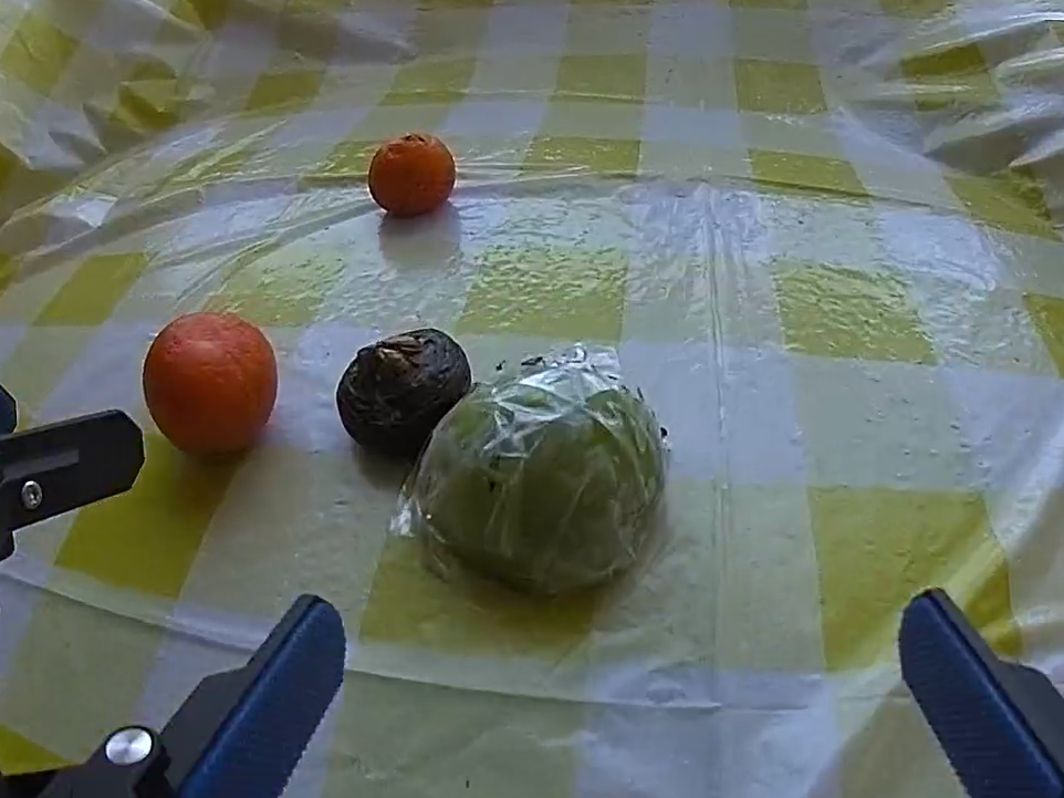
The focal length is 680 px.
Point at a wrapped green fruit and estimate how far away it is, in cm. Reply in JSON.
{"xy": [543, 489], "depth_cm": 14.9}
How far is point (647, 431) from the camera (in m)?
0.167
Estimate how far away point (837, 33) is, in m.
0.403
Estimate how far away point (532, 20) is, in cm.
41.9
